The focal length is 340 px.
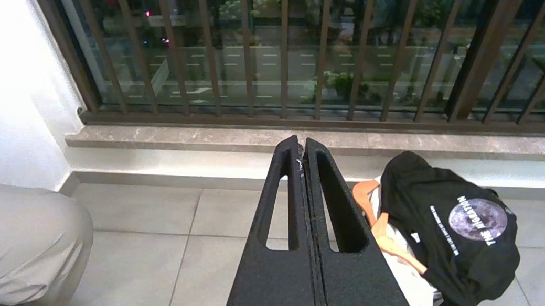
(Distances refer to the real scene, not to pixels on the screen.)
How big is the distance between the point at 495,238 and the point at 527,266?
0.559m

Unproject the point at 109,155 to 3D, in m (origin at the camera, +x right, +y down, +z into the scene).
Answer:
(-0.687, 0.011, 1.449)

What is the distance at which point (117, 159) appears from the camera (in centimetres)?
146.2

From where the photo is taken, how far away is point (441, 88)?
4.136 ft

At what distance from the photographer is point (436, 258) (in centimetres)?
86.9

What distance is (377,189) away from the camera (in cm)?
103.6

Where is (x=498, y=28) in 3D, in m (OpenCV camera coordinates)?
(0.699, -0.385, 1.063)

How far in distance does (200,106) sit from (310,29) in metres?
0.521

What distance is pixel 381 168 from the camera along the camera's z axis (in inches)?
54.63

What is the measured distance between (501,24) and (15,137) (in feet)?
5.475

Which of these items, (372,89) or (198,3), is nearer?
(198,3)

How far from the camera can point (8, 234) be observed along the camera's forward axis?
57.2 cm

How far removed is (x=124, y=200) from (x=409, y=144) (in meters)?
1.200

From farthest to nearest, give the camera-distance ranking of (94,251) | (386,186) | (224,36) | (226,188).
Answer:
(226,188) → (94,251) → (224,36) → (386,186)

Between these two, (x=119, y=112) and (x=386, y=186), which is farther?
(x=119, y=112)

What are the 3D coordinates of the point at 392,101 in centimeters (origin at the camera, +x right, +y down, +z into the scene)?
(45.7, -19.5, 130.9)

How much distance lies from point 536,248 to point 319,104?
0.986 m

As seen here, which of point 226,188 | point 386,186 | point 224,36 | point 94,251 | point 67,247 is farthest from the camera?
point 226,188

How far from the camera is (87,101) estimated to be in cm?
137.4

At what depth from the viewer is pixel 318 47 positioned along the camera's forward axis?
116.4cm

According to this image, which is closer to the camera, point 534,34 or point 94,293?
point 534,34

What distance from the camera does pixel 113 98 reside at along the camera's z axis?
141.7 centimetres

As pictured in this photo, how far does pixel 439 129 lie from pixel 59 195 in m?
1.259
